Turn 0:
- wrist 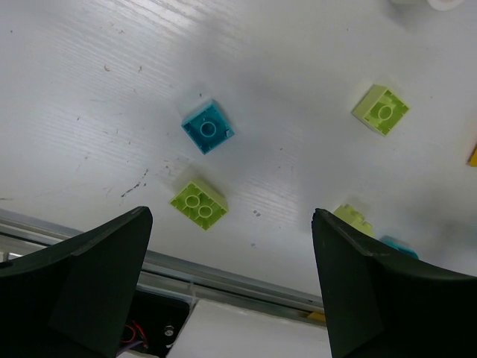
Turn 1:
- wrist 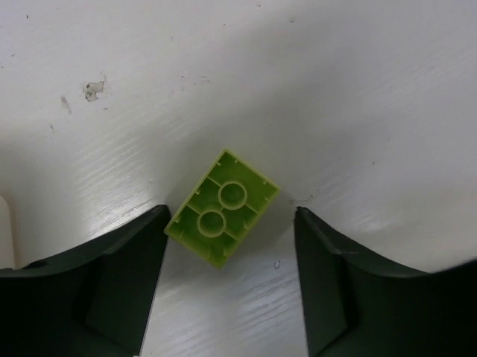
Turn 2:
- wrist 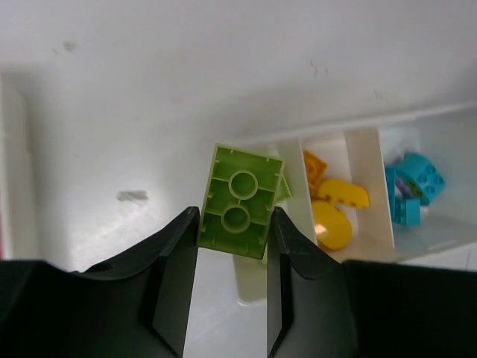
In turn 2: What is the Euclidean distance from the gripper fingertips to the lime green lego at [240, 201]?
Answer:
1.6 centimeters
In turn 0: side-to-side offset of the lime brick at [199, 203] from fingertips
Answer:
3.1 centimeters to the left
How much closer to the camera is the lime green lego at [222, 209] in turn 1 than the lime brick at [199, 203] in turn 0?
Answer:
13.7 centimeters
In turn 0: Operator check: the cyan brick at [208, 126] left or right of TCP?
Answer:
left
